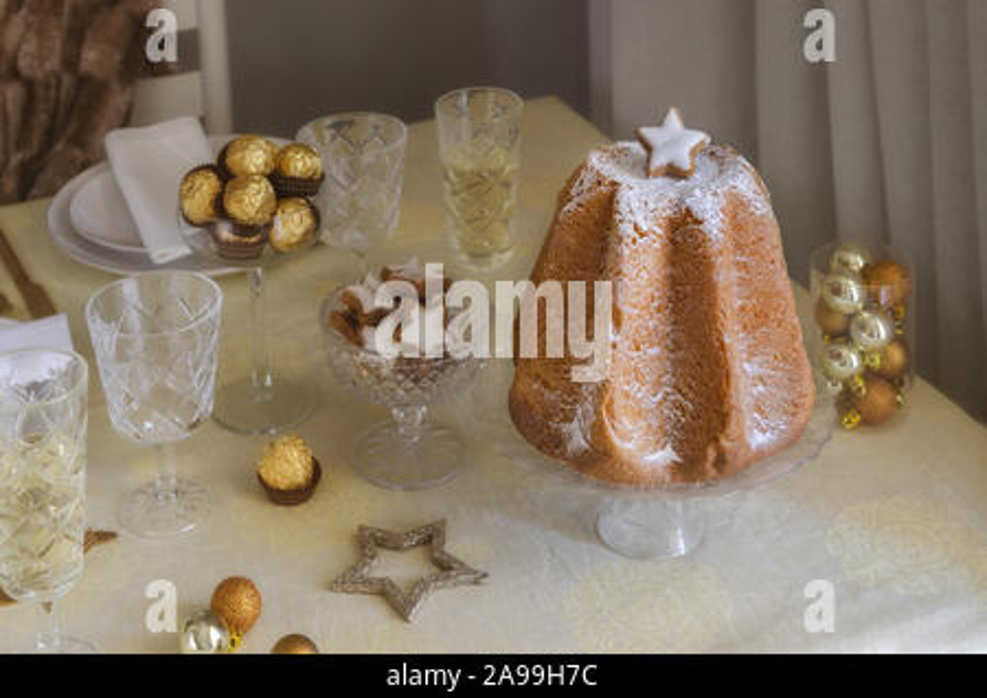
Q1. Estimate the distance between the camera and the glass footed bowl located at (409, 409). (Unit: meters)
A1. 1.30

Q2. Estimate, in the real 3D scene, the distance from the pandoro cake located at (672, 319) to the stemmed glass located at (159, 383). (Unit: meters)
A2. 0.31

Q3. check: width of the stemmed glass located at (159, 383) < 0.03 metres?
A3. no

Q4. Work out how long the stemmed glass located at (159, 383) is. (Unit: meters)
A4. 0.16

Q5. Distance from camera: which is greater, the pandoro cake or the white plate located at (112, 235)?
A5. white plate

Q6. Any idea how wide the glass footed bowl located at (409, 409) is? (Unit: meters)
A6. 0.10

Q7. Find the distance between the glass cake stand and the camera. (Unit: meters)
A7. 1.24

